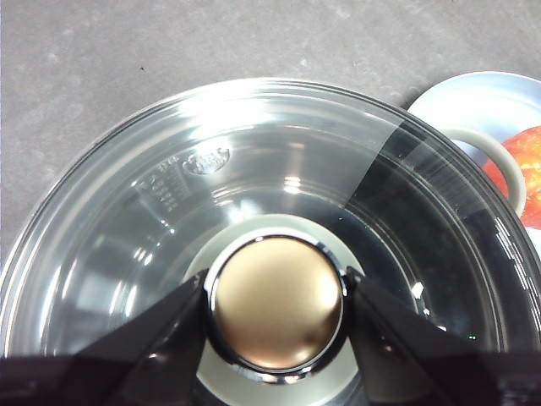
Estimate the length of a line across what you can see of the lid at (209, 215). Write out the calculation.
True size ≈ 22.8 cm
Opposite edges: (31, 218), (511, 212)
Size in pixels = √((511 − 31)² + (218 − 212)²) = 480 px
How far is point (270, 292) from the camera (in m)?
0.113
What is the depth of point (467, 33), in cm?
40.3
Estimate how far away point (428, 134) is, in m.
0.201
